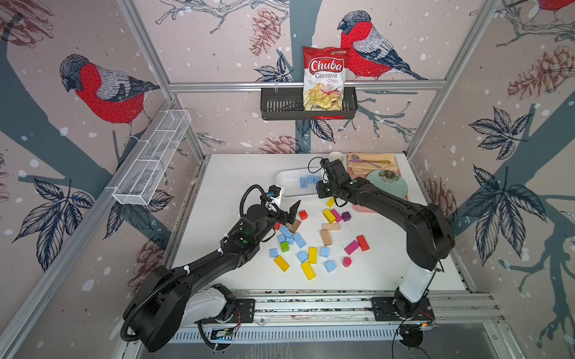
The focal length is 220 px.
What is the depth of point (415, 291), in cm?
60.2
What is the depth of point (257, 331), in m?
0.71
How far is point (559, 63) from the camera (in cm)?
55.6
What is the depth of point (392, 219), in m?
0.55
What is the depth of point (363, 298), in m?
0.78
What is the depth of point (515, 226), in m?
0.68
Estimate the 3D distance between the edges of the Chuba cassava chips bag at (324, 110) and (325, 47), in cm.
23.9
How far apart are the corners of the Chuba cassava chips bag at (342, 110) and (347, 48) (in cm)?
23.2
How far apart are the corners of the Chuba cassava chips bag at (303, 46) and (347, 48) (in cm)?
17.0
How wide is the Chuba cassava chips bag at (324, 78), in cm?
16.6
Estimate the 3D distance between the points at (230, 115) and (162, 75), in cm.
31.2
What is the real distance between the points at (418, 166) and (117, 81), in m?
1.37
